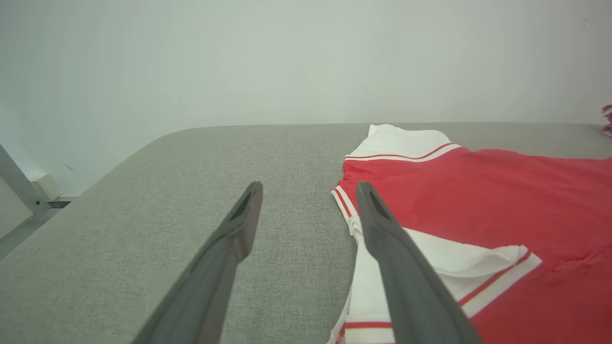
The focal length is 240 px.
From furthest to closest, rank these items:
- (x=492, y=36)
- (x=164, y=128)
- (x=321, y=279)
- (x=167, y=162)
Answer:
(x=164, y=128) → (x=492, y=36) → (x=167, y=162) → (x=321, y=279)

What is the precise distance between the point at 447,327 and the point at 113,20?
805mm

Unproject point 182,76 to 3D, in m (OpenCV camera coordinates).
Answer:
(-0.321, -0.249, 0.608)

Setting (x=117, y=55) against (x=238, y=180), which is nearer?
(x=238, y=180)

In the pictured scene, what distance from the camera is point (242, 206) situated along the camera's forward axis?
0.301 ft

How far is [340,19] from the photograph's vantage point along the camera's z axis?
54.1cm

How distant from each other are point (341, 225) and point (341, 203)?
0.088ft

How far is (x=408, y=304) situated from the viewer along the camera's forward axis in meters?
0.062

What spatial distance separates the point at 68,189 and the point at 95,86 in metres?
0.436

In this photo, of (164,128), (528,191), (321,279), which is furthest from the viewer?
(164,128)

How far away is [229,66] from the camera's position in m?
0.595

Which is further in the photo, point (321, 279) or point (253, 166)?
point (253, 166)

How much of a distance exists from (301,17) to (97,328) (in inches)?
24.74

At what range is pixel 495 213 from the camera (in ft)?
0.780

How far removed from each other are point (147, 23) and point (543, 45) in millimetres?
964

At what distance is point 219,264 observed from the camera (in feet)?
0.227

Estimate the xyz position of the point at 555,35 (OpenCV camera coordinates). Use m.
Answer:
(0.607, -0.335, 0.531)

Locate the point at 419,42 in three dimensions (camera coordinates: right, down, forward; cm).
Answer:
(27.2, -31.1, 55.8)

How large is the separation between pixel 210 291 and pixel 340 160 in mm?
289

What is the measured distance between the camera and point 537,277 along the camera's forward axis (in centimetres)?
17.8

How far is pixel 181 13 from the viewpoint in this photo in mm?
539

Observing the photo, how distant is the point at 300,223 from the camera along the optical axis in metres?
0.243

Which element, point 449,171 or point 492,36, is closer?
point 449,171
